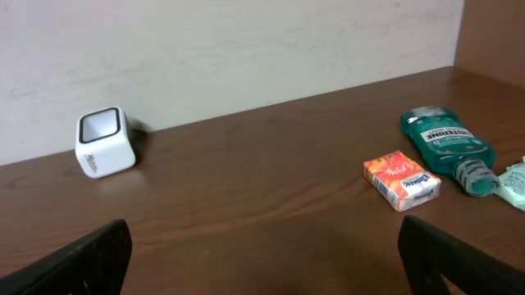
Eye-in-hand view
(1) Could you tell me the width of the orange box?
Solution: 7.3 centimeters
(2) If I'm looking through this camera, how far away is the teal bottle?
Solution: 32.4 centimeters
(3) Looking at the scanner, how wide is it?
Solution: 8.9 centimeters
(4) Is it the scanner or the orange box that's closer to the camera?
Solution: the orange box
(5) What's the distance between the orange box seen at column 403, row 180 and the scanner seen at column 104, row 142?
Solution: 44.7 centimeters
